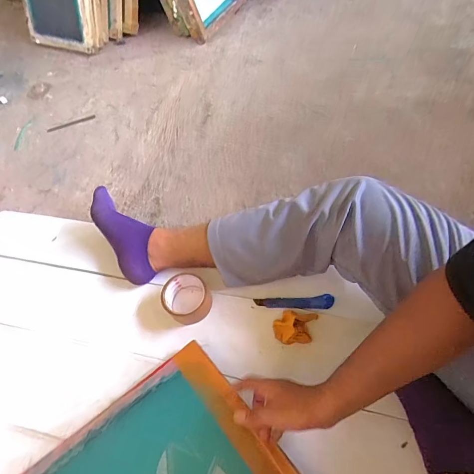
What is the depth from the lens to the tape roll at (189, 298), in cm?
69.3
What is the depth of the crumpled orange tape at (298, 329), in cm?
64.5
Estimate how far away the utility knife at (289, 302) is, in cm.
69.0
